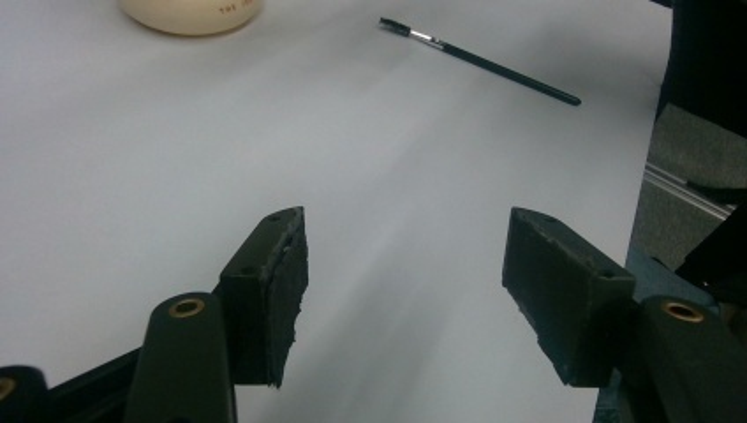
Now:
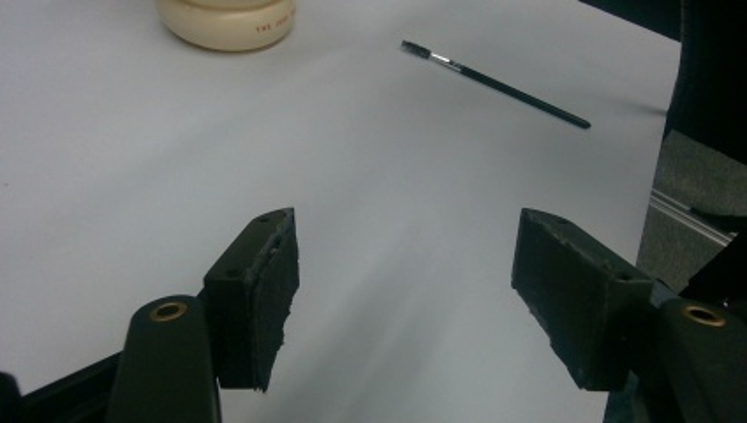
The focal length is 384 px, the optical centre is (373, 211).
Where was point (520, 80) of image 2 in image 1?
[506, 56]
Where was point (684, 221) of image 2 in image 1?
[680, 195]
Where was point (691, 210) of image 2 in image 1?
[687, 184]
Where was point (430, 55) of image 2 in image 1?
[410, 32]
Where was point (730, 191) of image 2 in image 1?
[726, 163]
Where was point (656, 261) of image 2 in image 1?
[652, 237]
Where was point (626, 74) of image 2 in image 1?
[618, 46]
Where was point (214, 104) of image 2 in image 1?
[177, 94]
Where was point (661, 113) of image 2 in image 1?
[655, 86]
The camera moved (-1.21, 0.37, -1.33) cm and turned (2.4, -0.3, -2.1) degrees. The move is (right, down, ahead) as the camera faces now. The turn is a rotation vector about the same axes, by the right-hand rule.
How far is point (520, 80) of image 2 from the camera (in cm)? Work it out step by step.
Match in image 1: (506, 56)
Lens distortion: small
Corrected for the turn = (506, 56) rotated by (-2.4, 0.3, 2.1) degrees = (511, 79)
Disparity in x = 511 - 520 = -9 px, too small to triangulate
Depth: about 33.4 cm
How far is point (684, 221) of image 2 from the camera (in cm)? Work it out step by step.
Match in image 1: (680, 195)
Lens distortion: small
Corrected for the turn = (680, 195) rotated by (-2.4, 0.3, 2.1) degrees = (683, 222)
Disparity in x = 683 - 684 = -1 px, too small to triangulate
Depth: about 107.9 cm
